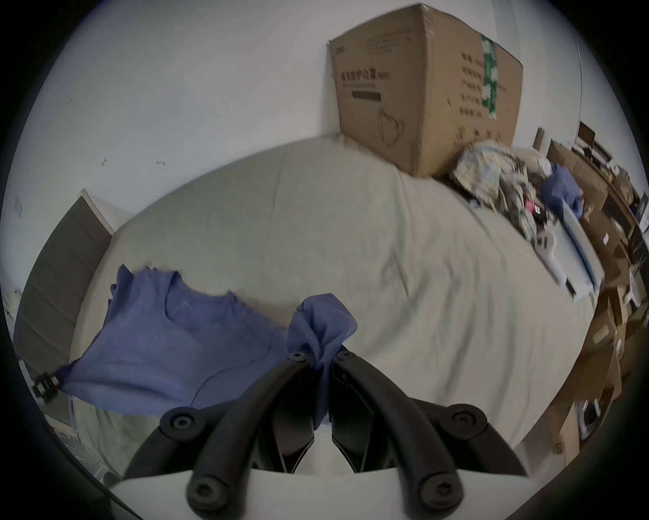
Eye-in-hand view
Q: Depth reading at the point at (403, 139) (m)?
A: 0.411
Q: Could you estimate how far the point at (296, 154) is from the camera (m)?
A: 0.626
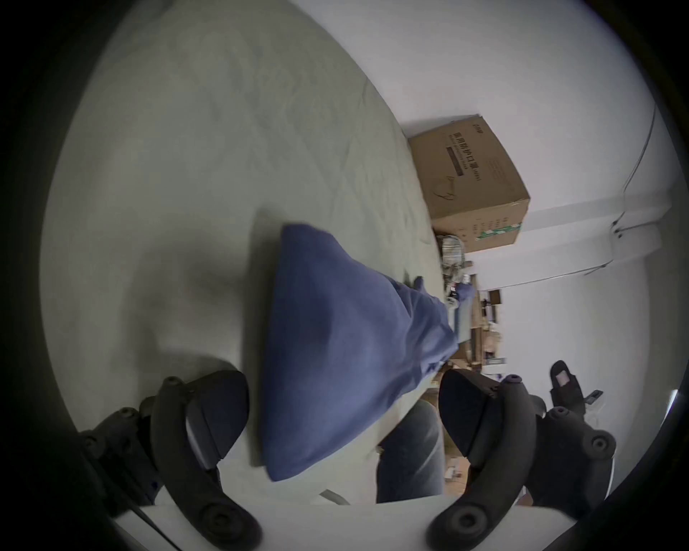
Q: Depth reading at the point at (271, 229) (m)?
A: 0.115
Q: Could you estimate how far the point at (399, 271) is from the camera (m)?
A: 0.306
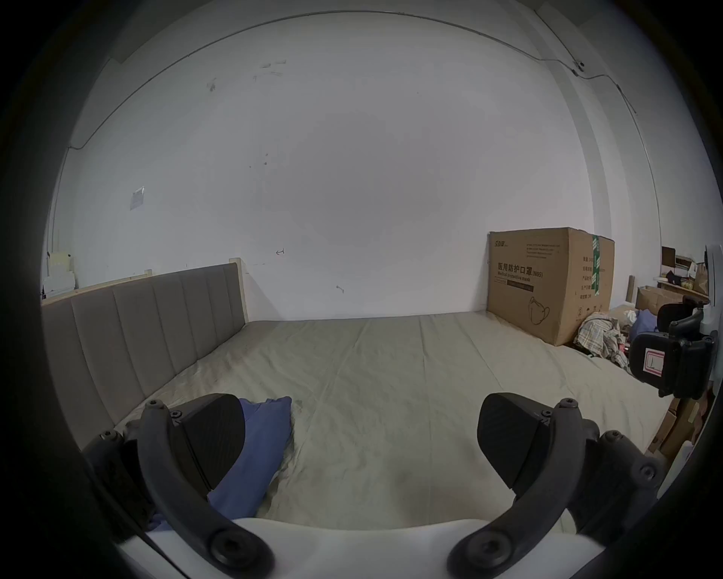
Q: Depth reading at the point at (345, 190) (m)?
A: 1.102
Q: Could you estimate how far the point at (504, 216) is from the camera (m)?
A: 1.137
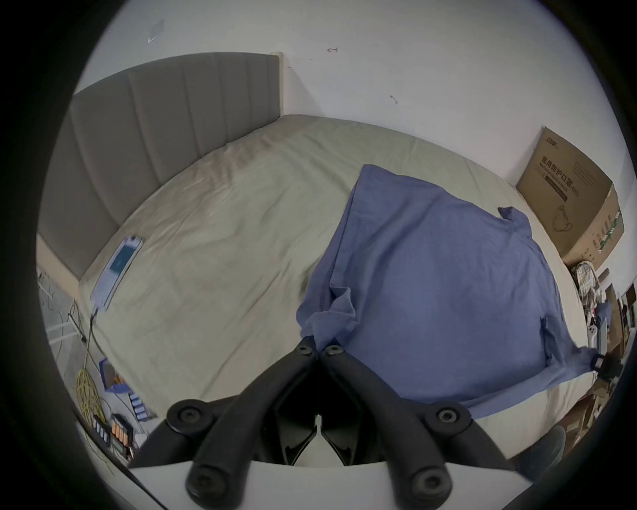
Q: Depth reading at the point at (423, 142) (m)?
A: 0.708
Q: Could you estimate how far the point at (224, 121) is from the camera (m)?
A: 0.493
